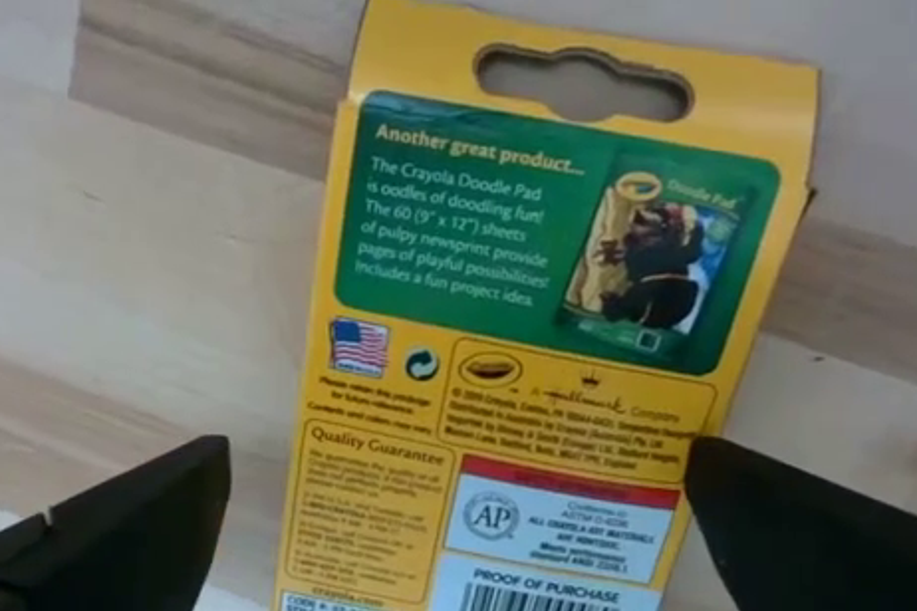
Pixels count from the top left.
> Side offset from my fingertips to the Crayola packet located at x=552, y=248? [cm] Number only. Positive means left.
-1.3
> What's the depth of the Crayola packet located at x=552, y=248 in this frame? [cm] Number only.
9.9
